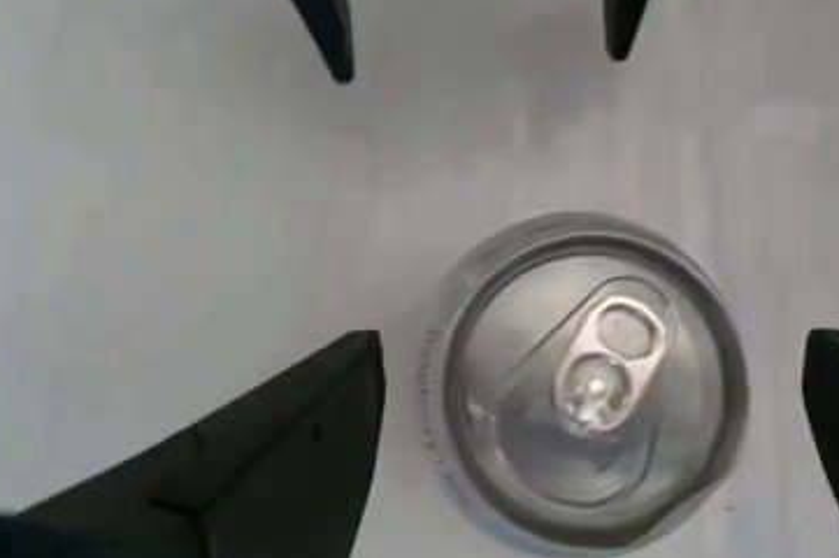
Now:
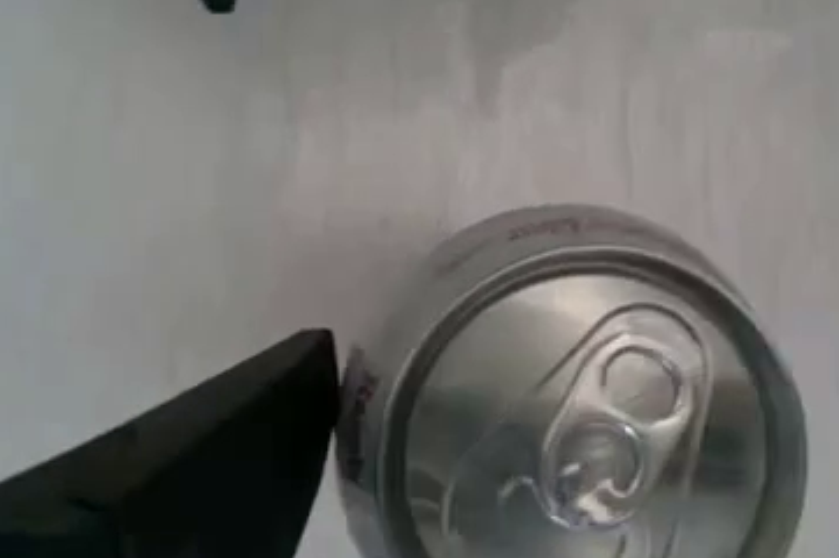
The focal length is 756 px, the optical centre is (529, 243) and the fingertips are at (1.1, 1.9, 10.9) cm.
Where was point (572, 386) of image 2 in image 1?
[576, 333]
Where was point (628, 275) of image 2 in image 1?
[617, 256]
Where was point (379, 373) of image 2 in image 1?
[440, 327]
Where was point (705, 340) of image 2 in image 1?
[673, 302]
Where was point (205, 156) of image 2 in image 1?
[320, 203]
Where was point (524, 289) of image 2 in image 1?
[541, 266]
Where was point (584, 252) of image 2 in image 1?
[583, 237]
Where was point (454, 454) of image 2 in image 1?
[493, 381]
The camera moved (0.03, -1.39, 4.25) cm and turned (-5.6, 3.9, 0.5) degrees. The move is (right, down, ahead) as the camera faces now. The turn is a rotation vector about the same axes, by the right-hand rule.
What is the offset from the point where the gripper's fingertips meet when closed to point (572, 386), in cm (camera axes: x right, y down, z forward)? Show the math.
In image 1: (576, 333)
Lens distortion: small
Corrected for the turn = (576, 333) rotated by (5.6, -3.9, -0.5) degrees = (525, 258)
Disparity in y = 258 - 386 = -128 px
Pixels from centre = 258 - 243 = 15 px
Depth = (focal length * move down - pixels from centre * move ahead) / disparity = (756 * (-1.39) - 15 * 4.25) / (-128) = (-1050.84 - 63.75) / (-128) = -1114.59 / (-128) = 8.7 cm
Right of the camera = (x - centre x) * depth / focal length = (572 - 529) * 8.7 / 756 = 0.5 cm
Down from the camera = (y - centre y) * depth / focal length = (386 - 243) * 8.7 / 756 = 1.6 cm
From the fingertips = (right, down, depth) - fingertips = (0.5, 1.6, 8.7) - (1.1, 1.9, 10.9) = (-0.6, -0.3, -2.2) cm
Between the fingers? yes
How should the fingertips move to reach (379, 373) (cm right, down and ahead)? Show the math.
In image 1: (440, 327)
Lens distortion: small
Corrected for the turn = (440, 327) rotated by (5.6, -3.9, -0.5) degrees = (388, 254)
Disparity in y = 254 - 373 = -119 px
Pixels from centre = 254 - 243 = 11 px
Depth = (focal length * move down - pixels from centre * move ahead) / disparity = (756 * (-1.39) - 11 * 4.25) / (-119) = (-1050.84 - 46.75) / (-119) = -1097.59 / (-119) = 9.2 cm
Right of the camera = (x - centre x) * depth / focal length = (379 - 529) * 9.2 / 756 = -1.8 cm
Down from the camera = (y - centre y) * depth / focal length = (373 - 243) * 9.2 / 756 = 1.6 cm
From the fingertips = (right, down, depth) - fingertips = (-1.8, 1.6, 9.2) - (1.1, 1.9, 10.9) = (-2.9, -0.3, -1.7) cm
Between the fingers? maybe
